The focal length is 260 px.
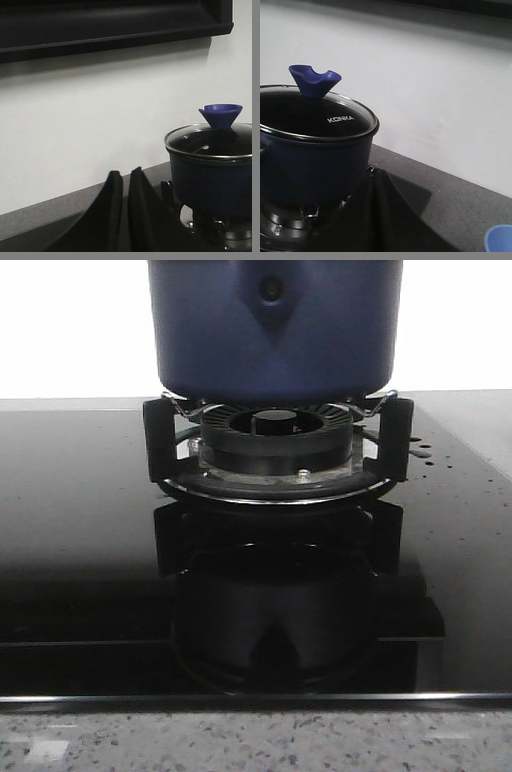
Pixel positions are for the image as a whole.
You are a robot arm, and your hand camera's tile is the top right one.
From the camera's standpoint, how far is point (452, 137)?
0.541 metres

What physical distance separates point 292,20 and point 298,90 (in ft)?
1.225

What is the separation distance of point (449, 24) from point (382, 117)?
0.785 ft

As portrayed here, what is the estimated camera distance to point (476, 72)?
48.9 cm

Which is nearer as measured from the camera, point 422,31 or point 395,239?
point 395,239

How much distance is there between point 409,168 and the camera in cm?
53.7

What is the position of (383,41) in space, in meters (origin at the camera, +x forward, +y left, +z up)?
(0.545, 0.006, 0.181)

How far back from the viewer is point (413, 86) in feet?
1.789

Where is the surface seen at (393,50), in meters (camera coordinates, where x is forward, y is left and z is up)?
(0.541, -0.016, 0.160)

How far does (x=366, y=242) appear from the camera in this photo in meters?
0.064

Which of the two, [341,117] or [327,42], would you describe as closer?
[341,117]

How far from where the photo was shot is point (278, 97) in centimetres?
30.8

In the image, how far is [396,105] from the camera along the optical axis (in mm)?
572

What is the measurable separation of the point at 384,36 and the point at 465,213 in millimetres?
376

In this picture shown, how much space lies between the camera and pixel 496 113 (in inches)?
19.51

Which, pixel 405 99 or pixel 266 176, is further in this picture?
pixel 405 99

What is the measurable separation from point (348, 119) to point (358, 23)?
1.117 ft
